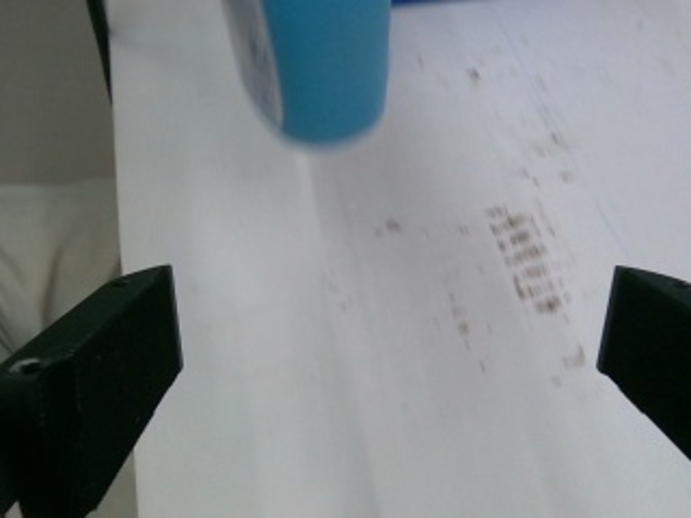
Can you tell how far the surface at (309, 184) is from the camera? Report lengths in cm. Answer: The surface at (309, 184) lies at roughly 30.0 centimetres from the camera.
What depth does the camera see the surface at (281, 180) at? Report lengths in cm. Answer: The surface at (281, 180) sits 30.1 centimetres from the camera.
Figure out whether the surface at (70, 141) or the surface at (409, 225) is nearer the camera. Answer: Between the surface at (70, 141) and the surface at (409, 225), the nearer to the camera turns out to be the surface at (409, 225).
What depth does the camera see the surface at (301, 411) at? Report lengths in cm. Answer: From where the picture was taken, the surface at (301, 411) is about 24.3 centimetres away.
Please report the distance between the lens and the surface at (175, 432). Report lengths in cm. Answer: In camera coordinates, the surface at (175, 432) has a depth of 23.7 centimetres.
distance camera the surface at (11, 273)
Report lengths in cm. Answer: Looking through the camera, the surface at (11, 273) is about 39.6 centimetres away.
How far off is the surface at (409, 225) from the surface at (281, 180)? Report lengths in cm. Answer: Measured point to point, the surface at (281, 180) and the surface at (409, 225) are 8.6 centimetres apart.
